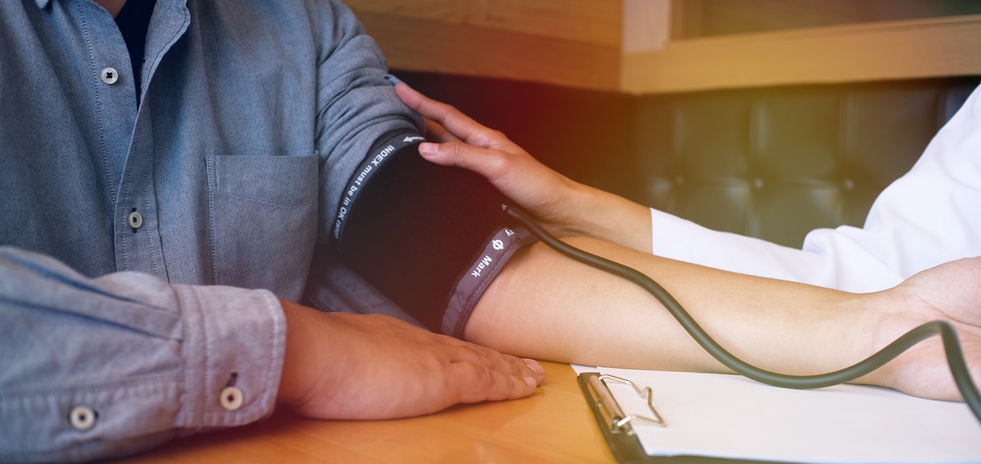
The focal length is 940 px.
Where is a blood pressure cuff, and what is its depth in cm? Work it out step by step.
Location: (424, 233)
Endpoints: (361, 164), (481, 293)
Size in the image = √((481 - 361)² + (293 - 164)²) = 176 px
True size ≈ 16.2 cm
Depth = focal length · true size / size in the image = 940 · 16.2 / 176 = 86.5 cm
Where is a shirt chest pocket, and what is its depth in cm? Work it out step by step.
Location: (263, 220)
Endpoints: (261, 156), (264, 288)
Size in the image = √((264 - 261)² + (288 - 156)²) = 132 px
True size ≈ 11.9 cm
Depth = focal length · true size / size in the image = 940 · 11.9 / 132 = 84.7 cm
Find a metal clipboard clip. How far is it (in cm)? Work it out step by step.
Location: (614, 406)
Endpoints: (588, 382), (666, 426)
Size in the image = √((666 - 588)² + (426 - 382)²) = 90 px
True size ≈ 6.3 cm
Depth = focal length · true size / size in the image = 940 · 6.3 / 90 = 65.8 cm
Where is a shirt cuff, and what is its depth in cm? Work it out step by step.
Location: (228, 356)
Endpoints: (223, 425), (234, 288)
Size in the image = √((234 - 223)² + (425 - 288)²) = 137 px
True size ≈ 8.6 cm
Depth = focal length · true size / size in the image = 940 · 8.6 / 137 = 59.0 cm
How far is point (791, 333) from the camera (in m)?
0.786
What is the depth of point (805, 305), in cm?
80.4
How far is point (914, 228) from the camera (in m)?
1.030
